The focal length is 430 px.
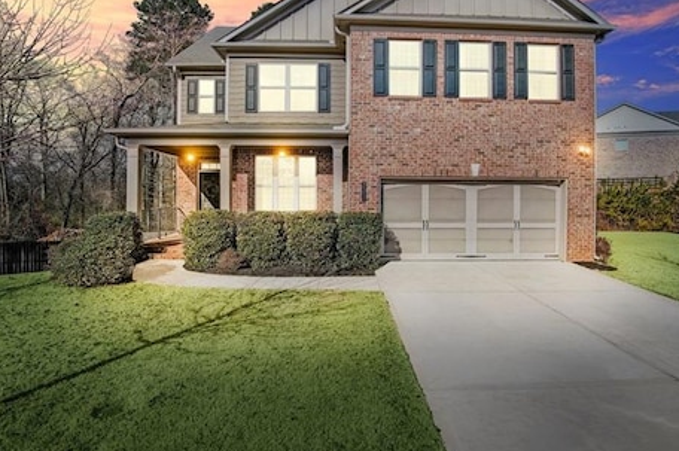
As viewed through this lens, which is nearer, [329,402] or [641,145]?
[329,402]

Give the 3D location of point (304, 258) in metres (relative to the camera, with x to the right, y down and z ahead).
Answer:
(-0.86, 0.81, 10.69)

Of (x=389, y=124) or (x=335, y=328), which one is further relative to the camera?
(x=389, y=124)

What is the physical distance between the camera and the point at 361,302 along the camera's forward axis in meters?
7.81

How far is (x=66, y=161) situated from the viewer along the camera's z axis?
907 inches

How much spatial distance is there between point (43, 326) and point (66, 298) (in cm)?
187

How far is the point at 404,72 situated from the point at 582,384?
9878mm

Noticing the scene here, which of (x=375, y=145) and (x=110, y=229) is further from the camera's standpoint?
(x=375, y=145)

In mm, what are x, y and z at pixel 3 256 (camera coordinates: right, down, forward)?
(-9822, 905, 12811)

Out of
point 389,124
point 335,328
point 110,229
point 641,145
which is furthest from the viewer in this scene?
point 641,145

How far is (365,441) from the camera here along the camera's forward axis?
3.37m

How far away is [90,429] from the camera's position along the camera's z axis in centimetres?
372

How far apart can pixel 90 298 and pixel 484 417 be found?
7.72 m

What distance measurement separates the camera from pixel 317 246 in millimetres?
10609

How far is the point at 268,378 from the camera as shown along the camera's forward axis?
4573mm

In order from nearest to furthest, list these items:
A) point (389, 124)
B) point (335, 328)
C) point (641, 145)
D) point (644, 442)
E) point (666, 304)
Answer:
point (644, 442), point (335, 328), point (666, 304), point (389, 124), point (641, 145)

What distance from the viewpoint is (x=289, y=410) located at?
3.87 metres

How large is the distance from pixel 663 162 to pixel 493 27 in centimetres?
3192

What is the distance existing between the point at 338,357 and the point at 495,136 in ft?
30.6

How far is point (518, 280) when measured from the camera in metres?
9.72

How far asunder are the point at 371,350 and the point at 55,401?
3360 millimetres

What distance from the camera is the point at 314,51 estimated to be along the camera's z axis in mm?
14075

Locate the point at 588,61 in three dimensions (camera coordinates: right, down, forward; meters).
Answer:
(7.35, -4.83, 12.25)
